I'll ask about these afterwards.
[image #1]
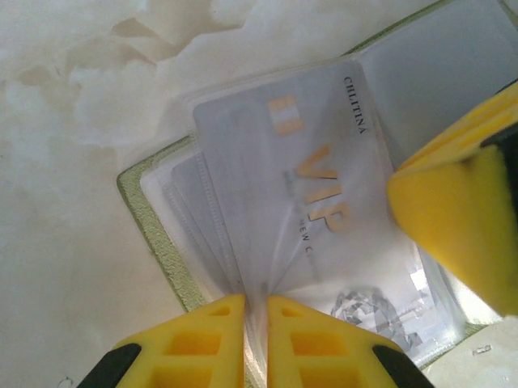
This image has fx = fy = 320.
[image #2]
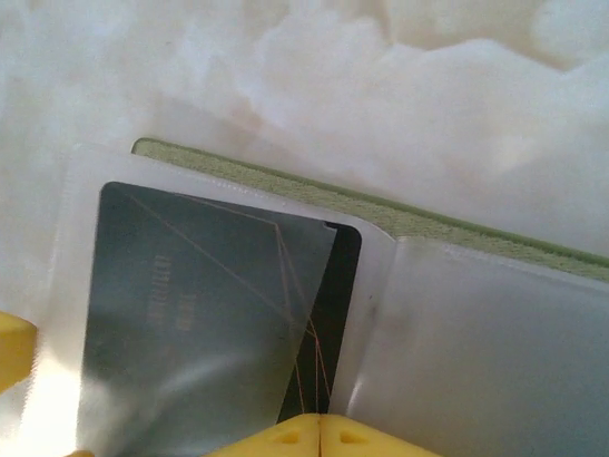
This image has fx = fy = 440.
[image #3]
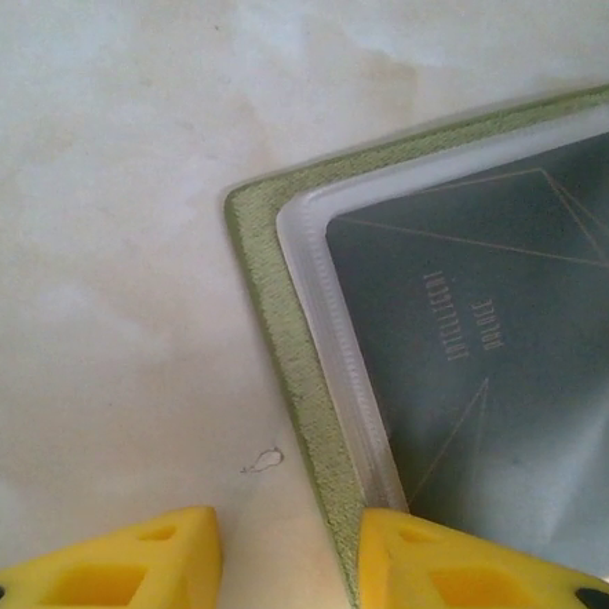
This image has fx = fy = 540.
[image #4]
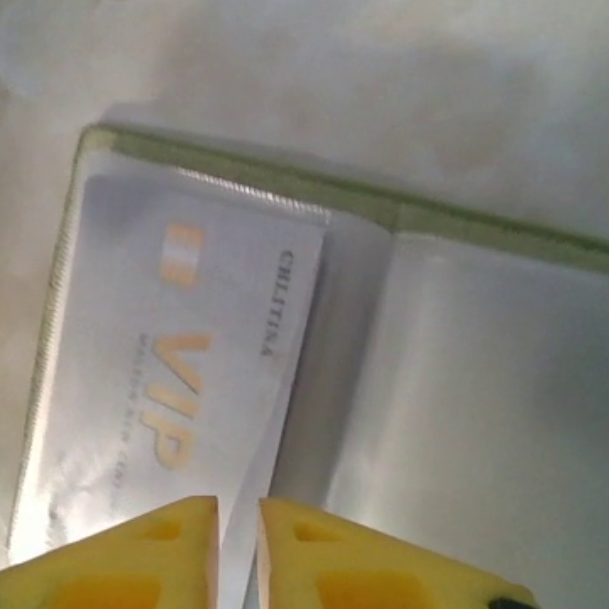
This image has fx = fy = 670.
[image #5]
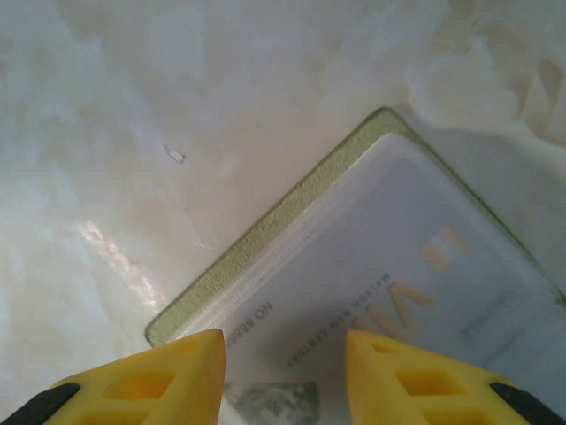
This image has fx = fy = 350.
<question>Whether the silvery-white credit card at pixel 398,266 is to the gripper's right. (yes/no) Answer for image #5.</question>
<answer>Yes</answer>
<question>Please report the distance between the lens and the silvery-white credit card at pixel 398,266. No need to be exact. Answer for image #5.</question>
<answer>Approx. 0.10 metres</answer>
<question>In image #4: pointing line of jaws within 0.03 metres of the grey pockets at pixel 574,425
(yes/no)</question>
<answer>No</answer>
